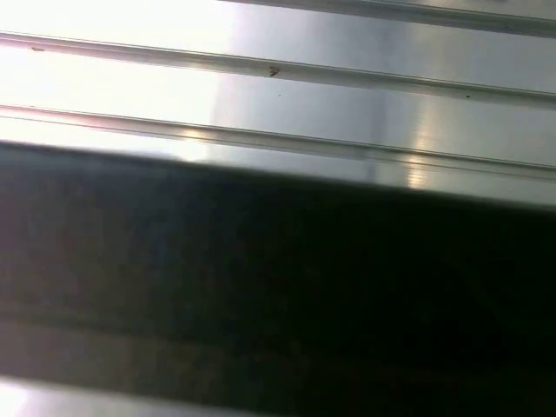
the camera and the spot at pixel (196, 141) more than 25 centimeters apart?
nope
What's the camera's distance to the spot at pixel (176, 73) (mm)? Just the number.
195
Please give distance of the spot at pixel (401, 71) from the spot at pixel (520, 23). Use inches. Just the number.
2.8
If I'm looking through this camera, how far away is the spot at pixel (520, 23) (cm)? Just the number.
19.1
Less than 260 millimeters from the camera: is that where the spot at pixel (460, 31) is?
yep
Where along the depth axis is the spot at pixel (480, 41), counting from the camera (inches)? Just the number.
7.5
